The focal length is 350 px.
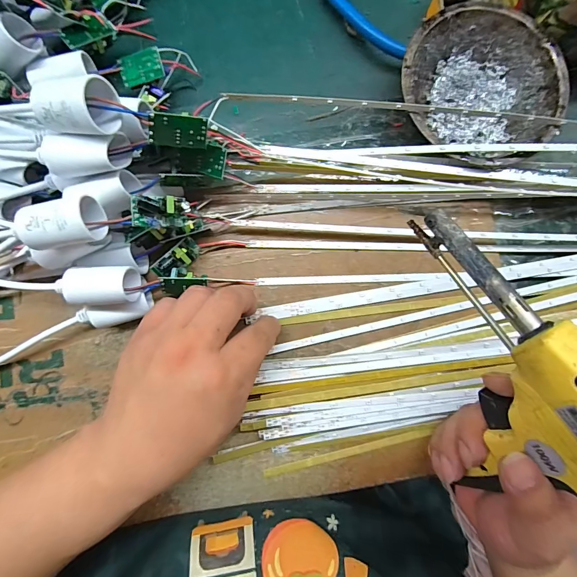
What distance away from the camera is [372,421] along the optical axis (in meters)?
0.274

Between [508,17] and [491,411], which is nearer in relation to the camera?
[491,411]

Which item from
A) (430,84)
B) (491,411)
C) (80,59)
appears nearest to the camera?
(491,411)

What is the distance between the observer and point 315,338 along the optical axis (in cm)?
28.3

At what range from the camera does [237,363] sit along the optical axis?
21.0cm

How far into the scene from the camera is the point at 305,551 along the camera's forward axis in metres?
0.240

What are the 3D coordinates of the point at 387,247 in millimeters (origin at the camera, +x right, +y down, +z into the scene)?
(83, -35, 291)

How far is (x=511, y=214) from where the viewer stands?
29.5 centimetres

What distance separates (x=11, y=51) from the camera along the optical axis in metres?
0.239

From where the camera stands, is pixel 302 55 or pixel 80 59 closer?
pixel 80 59

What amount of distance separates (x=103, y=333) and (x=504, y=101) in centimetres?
38.6

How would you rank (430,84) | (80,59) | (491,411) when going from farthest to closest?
(430,84), (80,59), (491,411)

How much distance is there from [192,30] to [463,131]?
0.249 meters

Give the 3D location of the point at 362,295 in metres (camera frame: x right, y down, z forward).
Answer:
(0.061, 0.006, 0.287)

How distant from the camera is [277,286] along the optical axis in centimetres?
29.0

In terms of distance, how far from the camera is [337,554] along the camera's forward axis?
0.779ft

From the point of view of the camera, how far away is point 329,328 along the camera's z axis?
28.8cm

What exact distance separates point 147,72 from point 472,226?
290mm

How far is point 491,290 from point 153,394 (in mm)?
196

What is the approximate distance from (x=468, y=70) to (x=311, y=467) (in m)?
0.355

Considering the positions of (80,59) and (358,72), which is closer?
(80,59)

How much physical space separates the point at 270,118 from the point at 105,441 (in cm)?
26.8

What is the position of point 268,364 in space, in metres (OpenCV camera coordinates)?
(-0.015, 0.060, 0.278)
